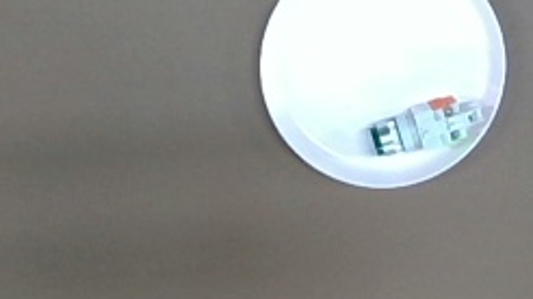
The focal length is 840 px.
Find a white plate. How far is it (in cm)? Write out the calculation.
Position in the image: (367, 48)
Edge pixels: (258, 67), (505, 67)
Apparent size = 505 - 258 = 247 px
Physical size ≈ 18.7 cm
Depth = focal length * physical size / apparent size = 840 * 18.7 / 247 = 63.6 cm
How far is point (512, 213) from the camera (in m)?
0.664
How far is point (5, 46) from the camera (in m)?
0.655
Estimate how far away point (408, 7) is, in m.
0.638
